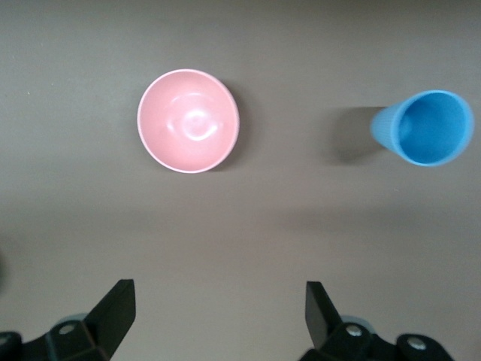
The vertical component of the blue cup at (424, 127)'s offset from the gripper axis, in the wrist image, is 4.2 inches up.
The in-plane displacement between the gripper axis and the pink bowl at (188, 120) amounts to 2.6 inches to the left and 4.6 inches up.
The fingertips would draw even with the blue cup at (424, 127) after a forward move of 9.2 inches.
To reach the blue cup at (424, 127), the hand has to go right.
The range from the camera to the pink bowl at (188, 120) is 16.7 inches.
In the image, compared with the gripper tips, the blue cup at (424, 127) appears higher.
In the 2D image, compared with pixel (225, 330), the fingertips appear higher.
